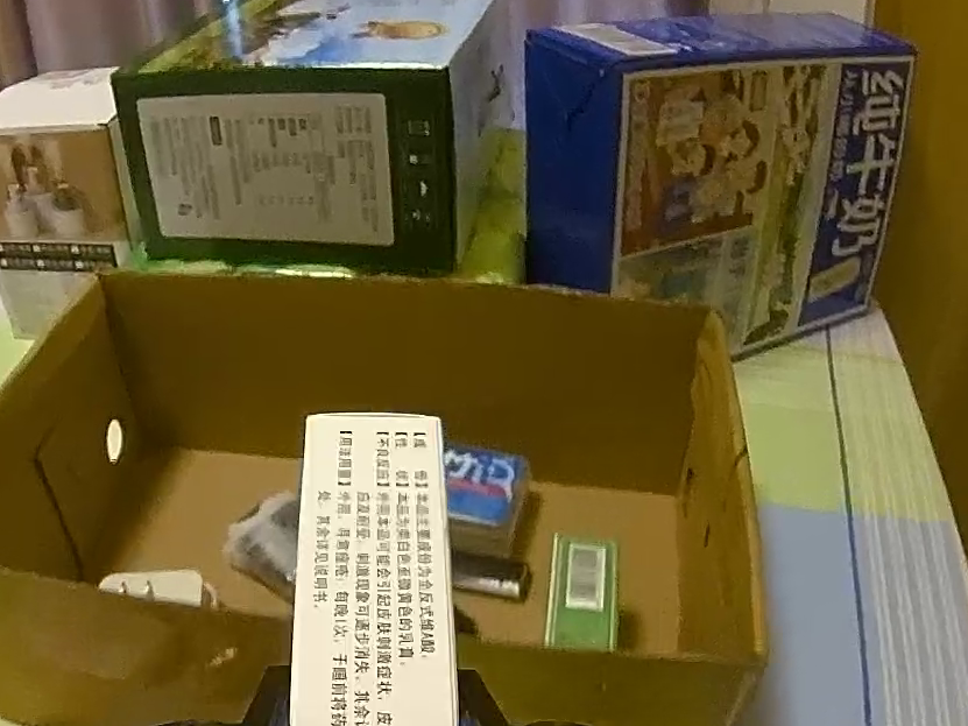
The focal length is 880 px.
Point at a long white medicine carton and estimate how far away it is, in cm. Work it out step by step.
Location: (374, 632)
Edge pixels: (290, 671), (457, 671)
Apparent span = 457 - 290 = 167 px
Real span ≈ 2.2 cm
Distance = focal length * real span / apparent span = 880 * 2.2 / 167 = 11.6 cm
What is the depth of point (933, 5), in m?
0.465
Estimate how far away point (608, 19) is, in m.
1.235
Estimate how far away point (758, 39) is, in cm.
43.4
